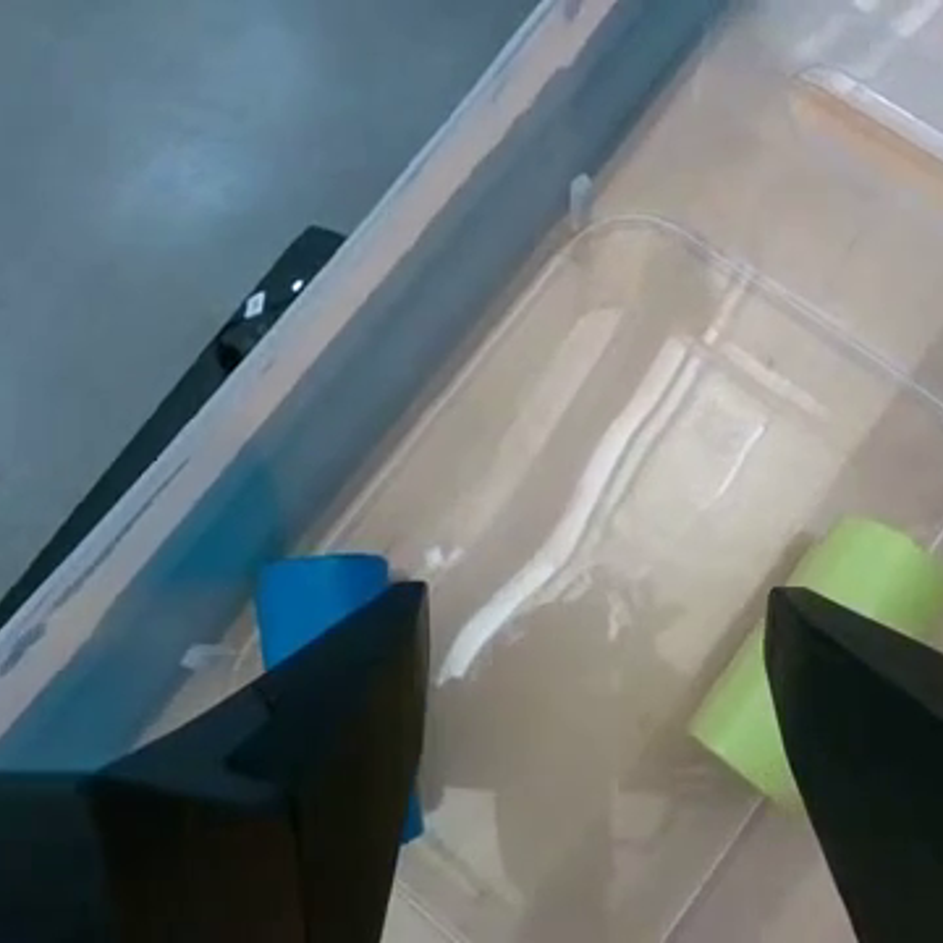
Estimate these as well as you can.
1. How far to the side of the end effector does the light green block lie? Tell me briefly.
6.6 centimeters to the right, more or less.
2. How far in the gripper's pointing direction does the light green block lie beyond the fingertips? Tell me briefly.
6.2 centimeters in the pointing direction.
